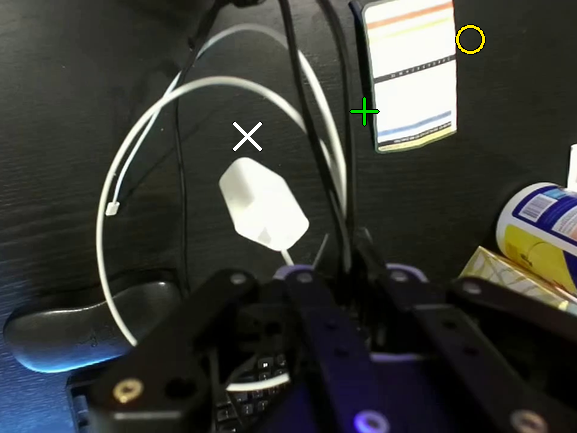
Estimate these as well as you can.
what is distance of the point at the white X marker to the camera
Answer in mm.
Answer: 435 millimetres
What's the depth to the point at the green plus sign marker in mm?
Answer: 463 millimetres
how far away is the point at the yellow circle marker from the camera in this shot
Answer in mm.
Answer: 470 millimetres
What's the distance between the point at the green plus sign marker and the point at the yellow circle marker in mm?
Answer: 133 millimetres
